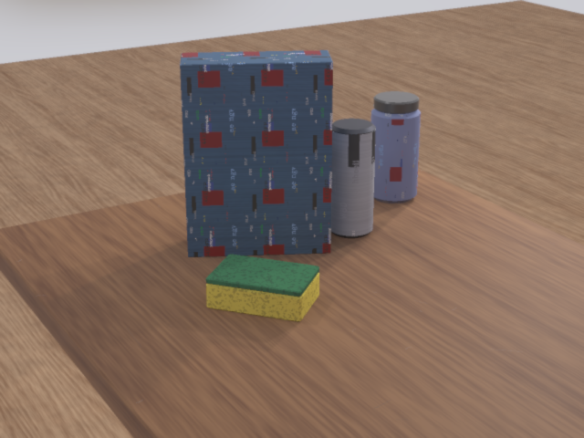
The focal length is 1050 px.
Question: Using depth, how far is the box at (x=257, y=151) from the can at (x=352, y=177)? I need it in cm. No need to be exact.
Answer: Around 13 cm.

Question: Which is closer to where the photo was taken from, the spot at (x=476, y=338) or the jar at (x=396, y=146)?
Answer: The spot at (x=476, y=338).

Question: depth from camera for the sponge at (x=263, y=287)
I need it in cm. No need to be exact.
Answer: Around 103 cm.

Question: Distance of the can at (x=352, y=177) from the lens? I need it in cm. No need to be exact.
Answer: Around 120 cm.

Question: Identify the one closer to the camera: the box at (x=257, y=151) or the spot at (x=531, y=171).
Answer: The box at (x=257, y=151).

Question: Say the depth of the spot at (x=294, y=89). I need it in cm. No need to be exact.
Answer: Around 112 cm.

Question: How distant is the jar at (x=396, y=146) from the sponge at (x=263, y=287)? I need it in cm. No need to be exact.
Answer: Around 35 cm.

